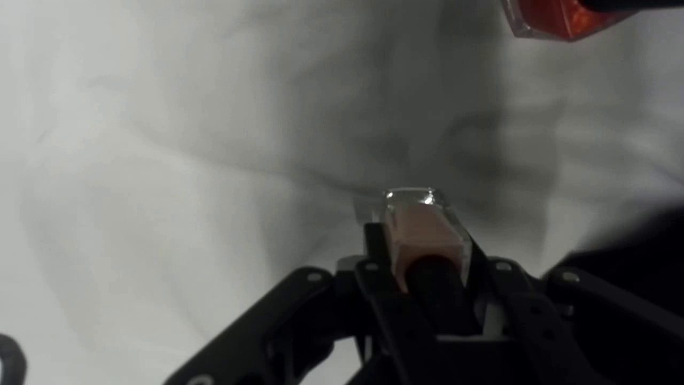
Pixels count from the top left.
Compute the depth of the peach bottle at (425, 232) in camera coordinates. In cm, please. It's 14.1 cm away.
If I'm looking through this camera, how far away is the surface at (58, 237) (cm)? Estimated at 19.6 cm.
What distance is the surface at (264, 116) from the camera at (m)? It's 0.172 m away.
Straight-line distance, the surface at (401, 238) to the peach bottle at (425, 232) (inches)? Estimated: 0.4 in.
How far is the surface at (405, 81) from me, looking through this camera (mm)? It's roughly 166 mm from the lens.
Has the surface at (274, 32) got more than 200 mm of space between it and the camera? no
